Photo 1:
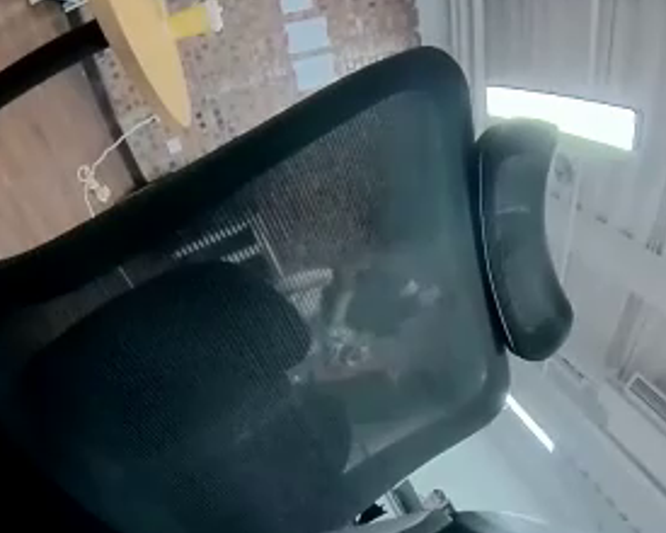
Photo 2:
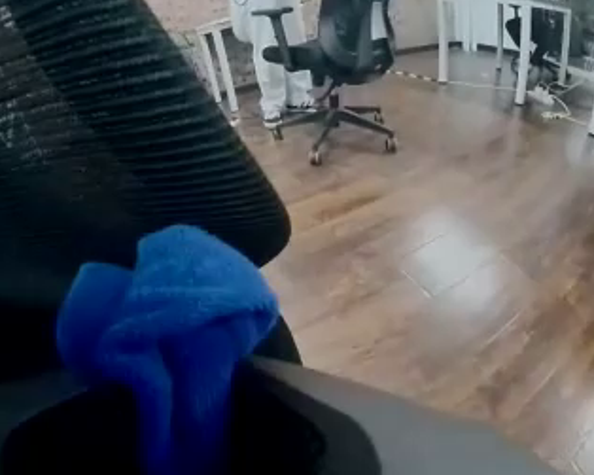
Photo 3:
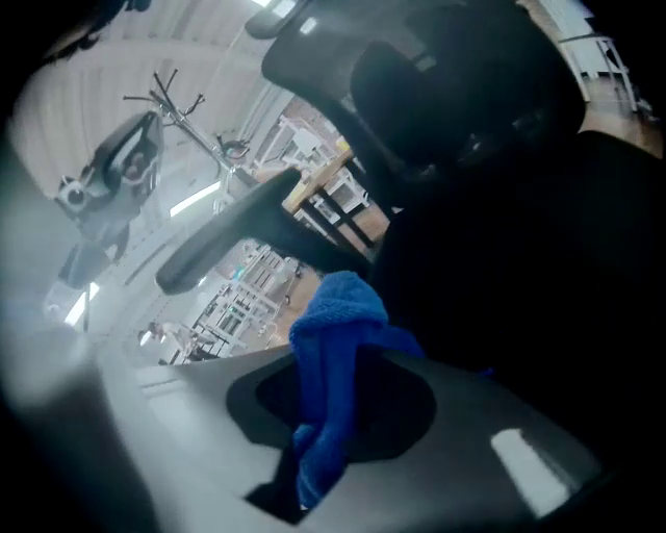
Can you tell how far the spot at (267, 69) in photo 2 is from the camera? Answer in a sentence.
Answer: Measured from the camera, the spot at (267, 69) in photo 2 is 163 cm away.
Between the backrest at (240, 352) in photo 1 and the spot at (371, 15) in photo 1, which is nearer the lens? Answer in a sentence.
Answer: For the spot at (371, 15) in photo 1 versus the backrest at (240, 352) in photo 1, closer to the camera is the backrest at (240, 352) in photo 1.
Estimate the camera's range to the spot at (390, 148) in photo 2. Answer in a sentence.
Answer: The camera is separated from the spot at (390, 148) in photo 2 by 146 cm.
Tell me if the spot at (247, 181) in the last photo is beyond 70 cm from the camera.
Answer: no
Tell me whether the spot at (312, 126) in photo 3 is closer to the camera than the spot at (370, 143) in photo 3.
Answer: no
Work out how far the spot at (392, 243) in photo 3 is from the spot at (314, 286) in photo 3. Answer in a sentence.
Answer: The spot at (392, 243) in photo 3 and the spot at (314, 286) in photo 3 are 172 cm apart.
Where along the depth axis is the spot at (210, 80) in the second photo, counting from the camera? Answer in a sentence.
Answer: Seen from the camera, the spot at (210, 80) in the second photo lies at a depth of 212 cm.
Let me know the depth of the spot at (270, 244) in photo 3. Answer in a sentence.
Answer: The camera is separated from the spot at (270, 244) in photo 3 by 21 cm.
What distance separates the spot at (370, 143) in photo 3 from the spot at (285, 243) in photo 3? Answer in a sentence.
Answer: The distance from the spot at (370, 143) in photo 3 to the spot at (285, 243) in photo 3 is 24 cm.
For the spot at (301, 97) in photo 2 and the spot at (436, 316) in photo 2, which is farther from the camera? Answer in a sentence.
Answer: Of the spot at (301, 97) in photo 2 and the spot at (436, 316) in photo 2, the one farther from the camera is the spot at (301, 97) in photo 2.
